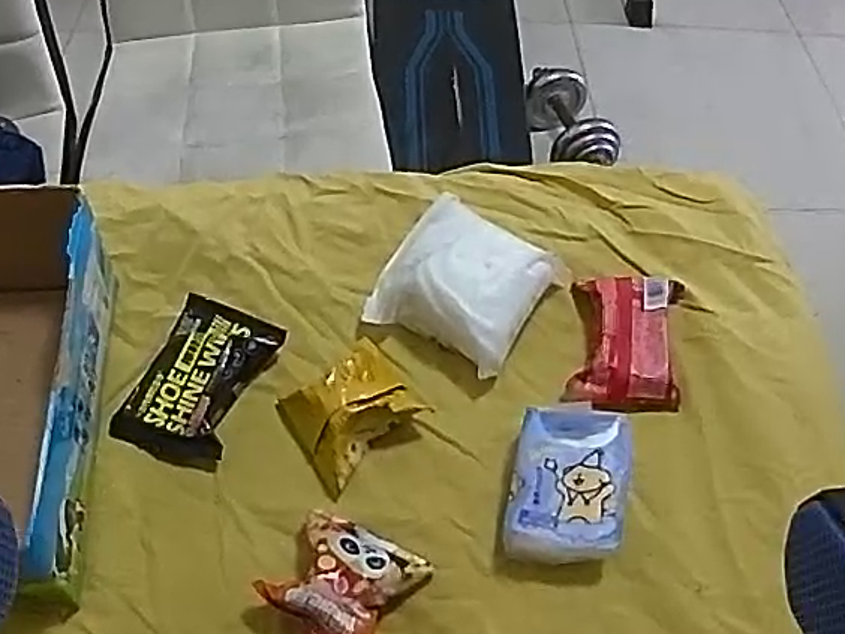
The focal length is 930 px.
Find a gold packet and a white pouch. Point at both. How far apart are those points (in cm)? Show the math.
Gold packet: pixel (349, 409), depth ≈ 57.9 cm
White pouch: pixel (459, 300), depth ≈ 61.8 cm
Offset in the image plane ≈ 9.8 cm
Depth offset = 61.8 − 57.9 = 3.9 cm
Distance = √(offset in the image plane² + depth offset²) = √(9.8² + 3.9²) = 10.5 cm
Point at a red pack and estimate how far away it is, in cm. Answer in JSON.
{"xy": [625, 340], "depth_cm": 61.5}
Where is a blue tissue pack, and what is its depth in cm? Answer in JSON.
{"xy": [568, 484], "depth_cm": 53.7}
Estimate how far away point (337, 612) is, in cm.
48.1
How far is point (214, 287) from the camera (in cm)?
66.5
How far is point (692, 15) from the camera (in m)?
2.092
